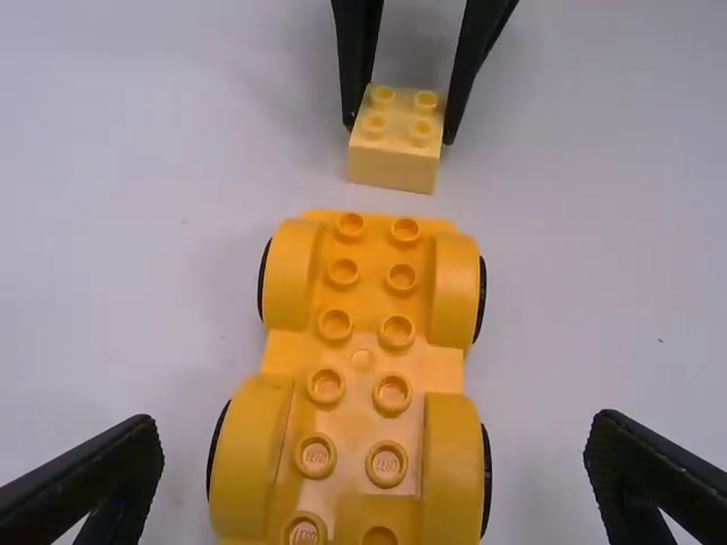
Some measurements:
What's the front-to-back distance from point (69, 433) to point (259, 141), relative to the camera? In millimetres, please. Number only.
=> 60
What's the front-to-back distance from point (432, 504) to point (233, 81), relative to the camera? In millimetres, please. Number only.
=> 110
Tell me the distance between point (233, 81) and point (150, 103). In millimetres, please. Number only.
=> 37
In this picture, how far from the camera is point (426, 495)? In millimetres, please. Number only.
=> 92
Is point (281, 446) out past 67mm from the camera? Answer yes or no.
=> Yes.
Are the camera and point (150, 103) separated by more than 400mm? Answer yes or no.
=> No.
